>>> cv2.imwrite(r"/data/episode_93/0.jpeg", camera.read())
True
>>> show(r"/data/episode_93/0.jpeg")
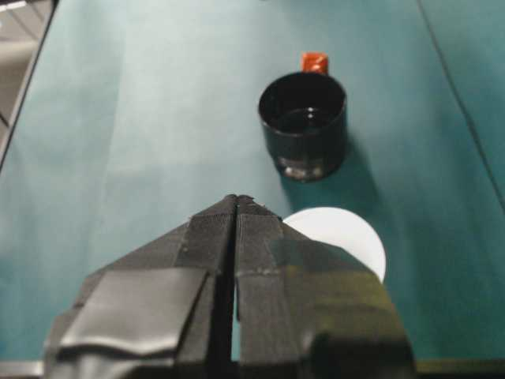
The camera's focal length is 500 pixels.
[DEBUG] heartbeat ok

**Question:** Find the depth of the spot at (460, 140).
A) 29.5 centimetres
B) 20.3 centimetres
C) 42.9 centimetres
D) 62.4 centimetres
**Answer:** C) 42.9 centimetres

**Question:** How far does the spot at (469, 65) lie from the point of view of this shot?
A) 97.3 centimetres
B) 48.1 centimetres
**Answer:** B) 48.1 centimetres

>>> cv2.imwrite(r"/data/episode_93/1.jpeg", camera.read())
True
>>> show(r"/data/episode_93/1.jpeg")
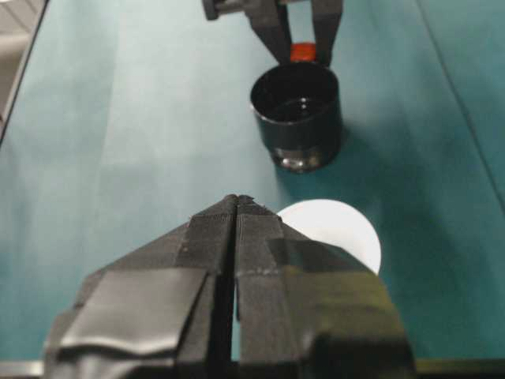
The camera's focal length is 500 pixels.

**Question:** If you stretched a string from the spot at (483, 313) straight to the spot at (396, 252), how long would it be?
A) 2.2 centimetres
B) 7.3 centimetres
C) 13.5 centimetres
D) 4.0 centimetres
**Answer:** B) 7.3 centimetres

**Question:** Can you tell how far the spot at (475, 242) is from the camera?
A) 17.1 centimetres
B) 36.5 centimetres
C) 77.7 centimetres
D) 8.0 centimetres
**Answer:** B) 36.5 centimetres

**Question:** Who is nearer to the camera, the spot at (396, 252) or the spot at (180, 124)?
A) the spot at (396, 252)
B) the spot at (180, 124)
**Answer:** A) the spot at (396, 252)

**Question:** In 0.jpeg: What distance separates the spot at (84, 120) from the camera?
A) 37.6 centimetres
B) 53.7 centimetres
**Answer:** B) 53.7 centimetres

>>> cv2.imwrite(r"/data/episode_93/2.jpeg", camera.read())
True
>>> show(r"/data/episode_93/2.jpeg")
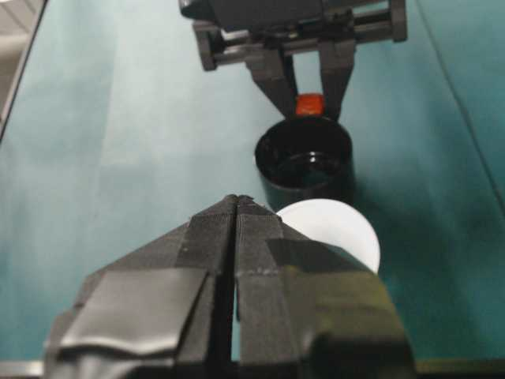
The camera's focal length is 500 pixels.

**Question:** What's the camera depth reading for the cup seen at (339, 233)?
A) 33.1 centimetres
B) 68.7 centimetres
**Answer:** A) 33.1 centimetres

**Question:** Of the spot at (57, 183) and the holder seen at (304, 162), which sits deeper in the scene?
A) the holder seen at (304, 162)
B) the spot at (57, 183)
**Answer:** B) the spot at (57, 183)

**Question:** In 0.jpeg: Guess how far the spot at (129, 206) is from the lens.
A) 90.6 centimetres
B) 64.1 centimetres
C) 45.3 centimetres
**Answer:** C) 45.3 centimetres

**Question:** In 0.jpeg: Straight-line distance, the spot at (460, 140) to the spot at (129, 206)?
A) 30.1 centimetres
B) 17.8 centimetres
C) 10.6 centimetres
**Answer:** A) 30.1 centimetres

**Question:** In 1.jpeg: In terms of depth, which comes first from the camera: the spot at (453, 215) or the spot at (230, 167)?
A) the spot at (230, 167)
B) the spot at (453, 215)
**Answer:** B) the spot at (453, 215)

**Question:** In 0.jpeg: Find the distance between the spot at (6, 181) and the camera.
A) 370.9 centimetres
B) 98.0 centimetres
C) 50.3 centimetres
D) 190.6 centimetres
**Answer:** C) 50.3 centimetres

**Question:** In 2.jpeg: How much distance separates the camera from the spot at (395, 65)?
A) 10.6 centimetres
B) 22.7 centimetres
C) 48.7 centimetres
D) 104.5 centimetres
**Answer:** C) 48.7 centimetres

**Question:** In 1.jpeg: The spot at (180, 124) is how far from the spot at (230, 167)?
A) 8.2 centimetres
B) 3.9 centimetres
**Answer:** A) 8.2 centimetres

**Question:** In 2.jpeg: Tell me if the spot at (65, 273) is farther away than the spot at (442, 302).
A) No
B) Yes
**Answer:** B) Yes

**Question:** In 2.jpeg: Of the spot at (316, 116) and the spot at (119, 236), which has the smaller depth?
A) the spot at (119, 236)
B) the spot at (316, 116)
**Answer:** B) the spot at (316, 116)

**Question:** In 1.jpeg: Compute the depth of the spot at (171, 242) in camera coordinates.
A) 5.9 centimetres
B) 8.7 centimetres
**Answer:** B) 8.7 centimetres

